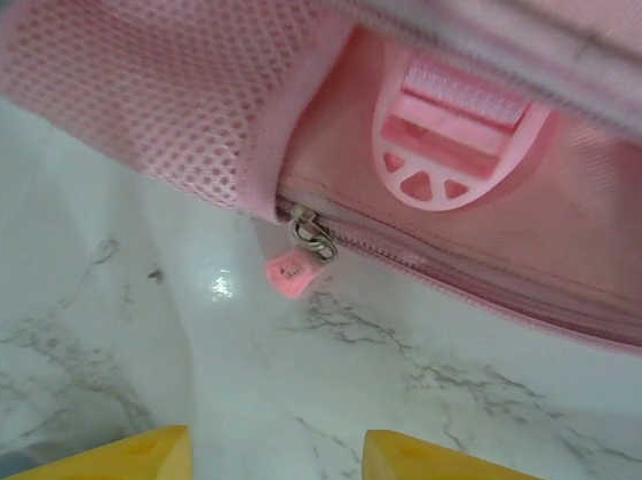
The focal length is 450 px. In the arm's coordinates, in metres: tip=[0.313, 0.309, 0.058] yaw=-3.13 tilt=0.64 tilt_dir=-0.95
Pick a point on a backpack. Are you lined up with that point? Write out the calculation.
Backpack: pixel (459, 205)
Going straight down, the gripper lands at: (337, 411)
Offset right in the picture ≈ 0.036 m
Offset up in the picture ≈ 0.053 m
Picture right, in the arm's axes = (cos(yaw), sin(yaw)) = (cos(-3.13), sin(-3.13)) = (-1.000, -0.012)
Picture up, in the arm's axes = (-sin(yaw), cos(yaw)) = (0.012, -1.000)
Move = offset right * picture right + offset up * picture up = 0.036 * (-1.000, -0.012) + 0.053 * (0.012, -1.000) = (-0.035, -0.053) m
Goal = tip + move = (0.313, 0.309) + (-0.035, -0.053) = (0.278, 0.256) m
Length of the move = sqrt((-0.035)^2 + (-0.053)^2) = 0.064 m
Lined up (within 0.02 m)? 0.064 >= 0.02, so no
